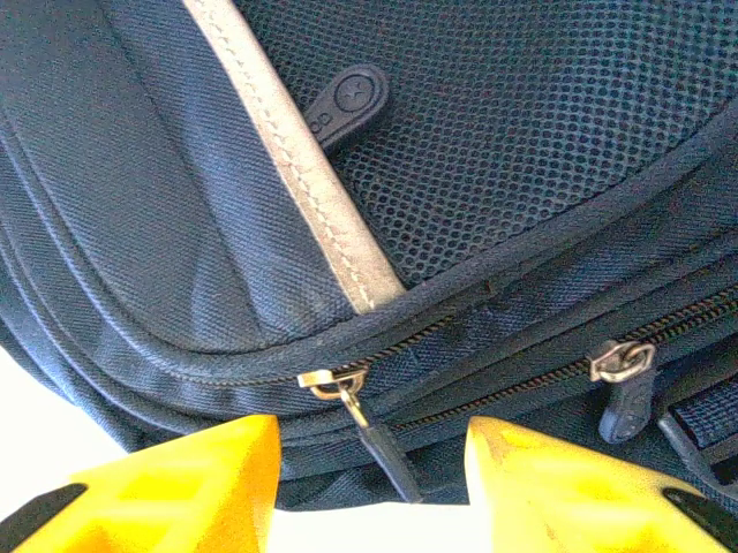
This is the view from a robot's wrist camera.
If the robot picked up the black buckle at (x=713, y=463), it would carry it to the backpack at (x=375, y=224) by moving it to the left in the frame.
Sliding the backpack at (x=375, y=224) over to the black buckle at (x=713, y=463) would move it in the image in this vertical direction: down.
